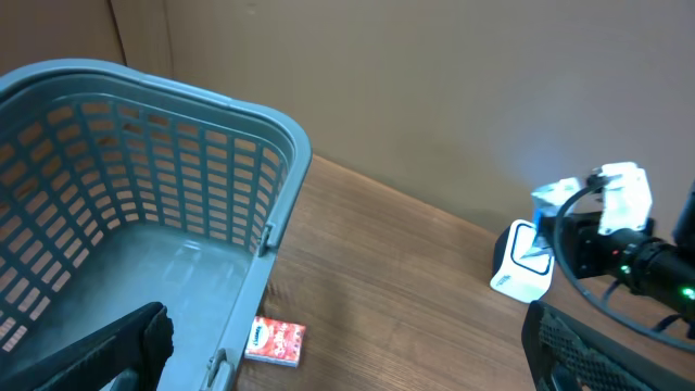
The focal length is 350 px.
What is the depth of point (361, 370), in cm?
50.1
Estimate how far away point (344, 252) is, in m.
0.628
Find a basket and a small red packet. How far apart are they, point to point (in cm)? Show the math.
Basket: at (153, 167), depth ≈ 45.2 cm
Small red packet: at (274, 347), depth ≈ 46.8 cm
Offset across the image ≈ 28.2 cm
Depth offset = 46.8 - 45.2 = 1.6 cm
Distance = √(offset across the image² + depth offset²) = √(28.2² + 1.6²) = 28.2 cm
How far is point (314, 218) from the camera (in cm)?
66.3
